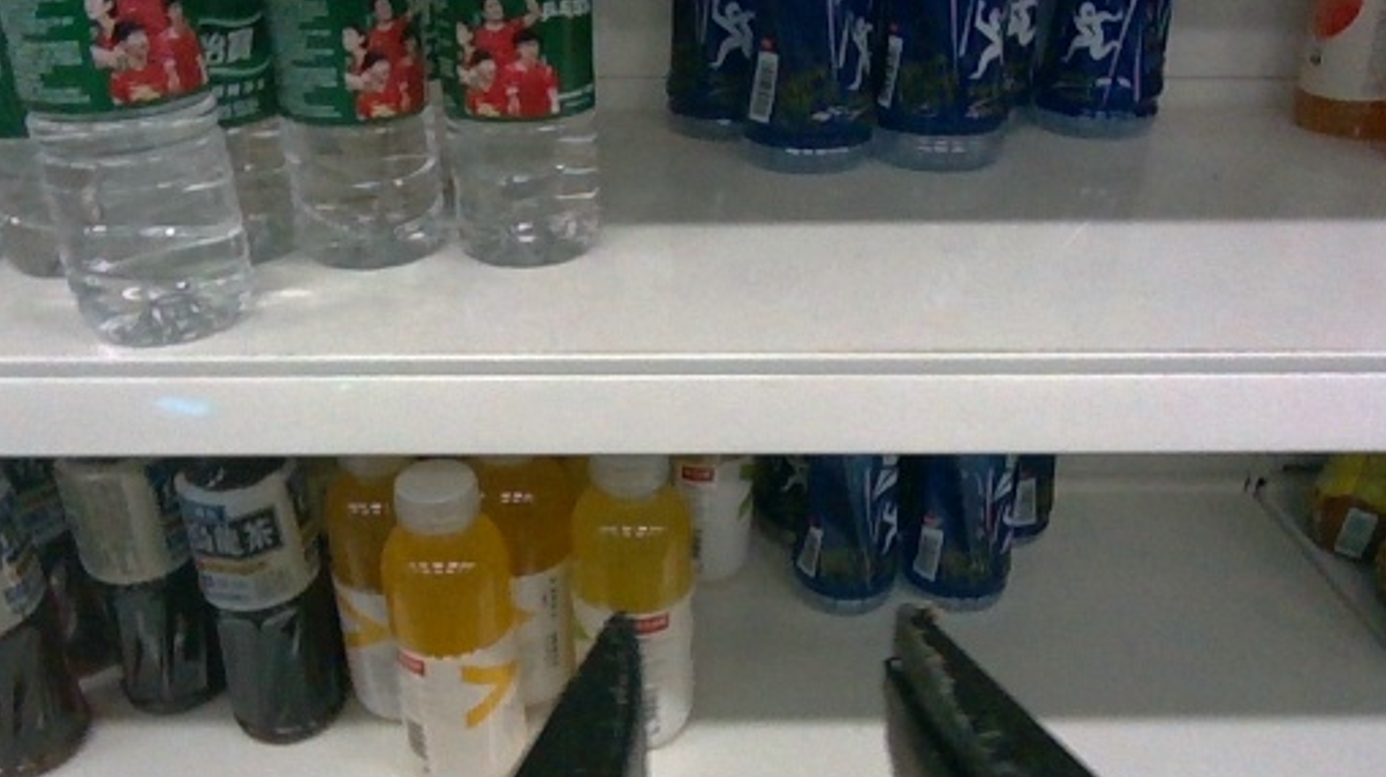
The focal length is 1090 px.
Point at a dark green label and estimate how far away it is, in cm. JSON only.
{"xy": [512, 36], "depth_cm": 41.2}
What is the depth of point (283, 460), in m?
0.559
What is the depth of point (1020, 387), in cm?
38.8
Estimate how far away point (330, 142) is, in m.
0.434
